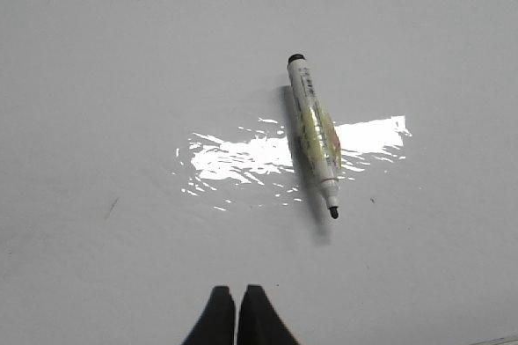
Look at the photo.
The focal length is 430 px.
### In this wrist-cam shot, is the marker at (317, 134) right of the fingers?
yes

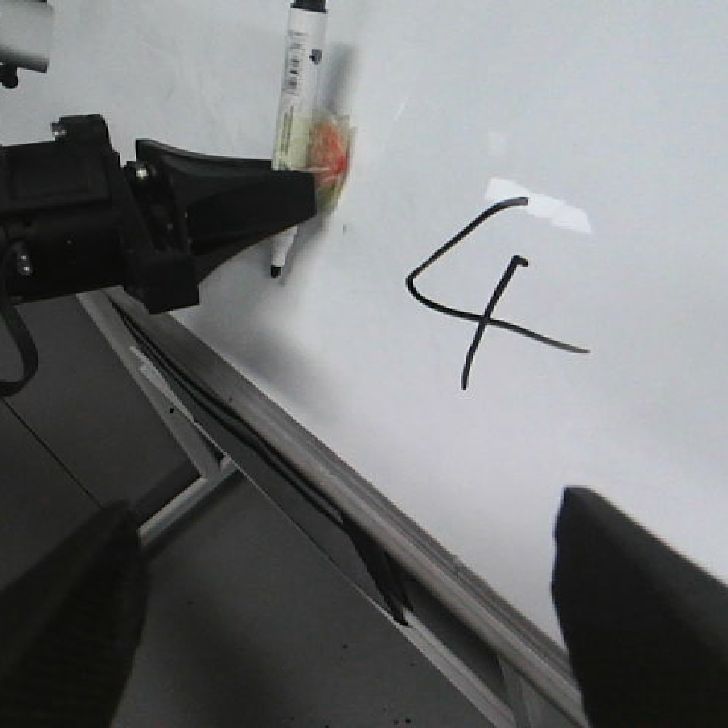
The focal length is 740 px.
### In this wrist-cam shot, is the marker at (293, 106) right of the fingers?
no

